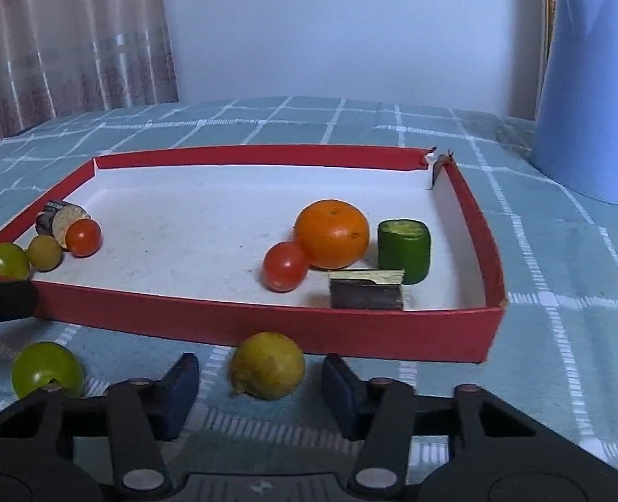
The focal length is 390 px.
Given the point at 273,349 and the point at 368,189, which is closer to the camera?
the point at 273,349

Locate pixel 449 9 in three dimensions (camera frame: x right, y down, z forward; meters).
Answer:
(0.383, -0.623, 0.852)

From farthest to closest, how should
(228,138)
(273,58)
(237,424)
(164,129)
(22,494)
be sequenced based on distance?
(273,58)
(164,129)
(228,138)
(237,424)
(22,494)

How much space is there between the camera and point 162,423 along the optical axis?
8.0 cm

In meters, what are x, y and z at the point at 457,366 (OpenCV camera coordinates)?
(0.072, 0.053, 0.174)

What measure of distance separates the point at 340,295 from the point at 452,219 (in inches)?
5.25

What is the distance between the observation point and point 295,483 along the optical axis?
5.5cm

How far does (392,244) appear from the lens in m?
0.214

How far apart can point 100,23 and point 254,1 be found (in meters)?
0.519

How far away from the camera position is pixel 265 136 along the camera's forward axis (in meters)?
0.463

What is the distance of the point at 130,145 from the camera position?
47.1 centimetres

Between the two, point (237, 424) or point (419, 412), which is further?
point (237, 424)

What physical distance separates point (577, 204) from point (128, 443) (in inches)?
15.94

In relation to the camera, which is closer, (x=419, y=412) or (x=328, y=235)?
(x=419, y=412)

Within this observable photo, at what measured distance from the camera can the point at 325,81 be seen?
1.107m

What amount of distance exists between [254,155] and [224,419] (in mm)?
232

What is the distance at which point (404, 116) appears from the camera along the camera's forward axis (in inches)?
21.49

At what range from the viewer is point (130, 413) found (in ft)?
0.237

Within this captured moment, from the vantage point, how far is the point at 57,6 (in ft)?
2.703

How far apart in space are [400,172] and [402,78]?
82.7cm

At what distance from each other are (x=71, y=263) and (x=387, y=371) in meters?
0.219

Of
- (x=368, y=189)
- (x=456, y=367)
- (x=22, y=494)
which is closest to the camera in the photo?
(x=22, y=494)

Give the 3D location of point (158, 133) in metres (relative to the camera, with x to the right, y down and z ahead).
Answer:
(-0.205, -0.167, 0.508)
